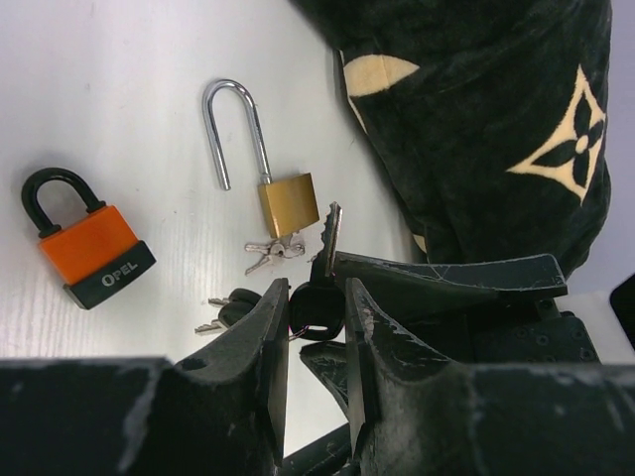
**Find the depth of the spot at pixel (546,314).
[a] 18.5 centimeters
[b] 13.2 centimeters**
a

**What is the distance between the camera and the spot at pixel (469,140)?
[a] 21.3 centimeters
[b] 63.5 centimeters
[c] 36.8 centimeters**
c

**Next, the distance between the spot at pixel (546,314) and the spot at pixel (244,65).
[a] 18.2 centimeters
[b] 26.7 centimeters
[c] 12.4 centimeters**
b

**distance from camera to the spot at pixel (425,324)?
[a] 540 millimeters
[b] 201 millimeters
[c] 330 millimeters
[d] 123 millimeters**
b

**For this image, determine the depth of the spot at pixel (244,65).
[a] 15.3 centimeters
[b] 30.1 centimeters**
b

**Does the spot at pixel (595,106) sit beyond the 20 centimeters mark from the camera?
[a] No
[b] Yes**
b

